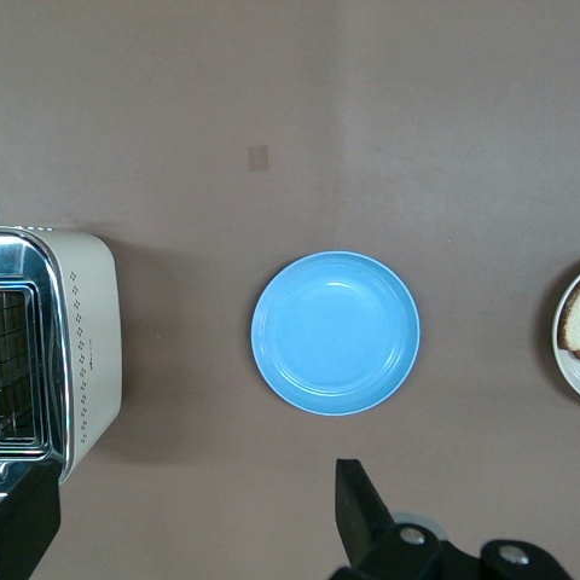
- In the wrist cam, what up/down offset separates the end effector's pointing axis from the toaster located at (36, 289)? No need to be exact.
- Nudge it 0.05 meters up.
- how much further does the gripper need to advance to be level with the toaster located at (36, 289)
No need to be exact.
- 0.24 meters more.
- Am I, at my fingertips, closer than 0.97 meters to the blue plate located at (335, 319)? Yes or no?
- Yes
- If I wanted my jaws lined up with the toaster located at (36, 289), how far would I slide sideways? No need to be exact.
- 0.16 meters to the left, roughly.
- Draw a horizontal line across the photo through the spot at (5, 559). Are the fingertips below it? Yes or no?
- No.
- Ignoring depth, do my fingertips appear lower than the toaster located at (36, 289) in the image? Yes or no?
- Yes.
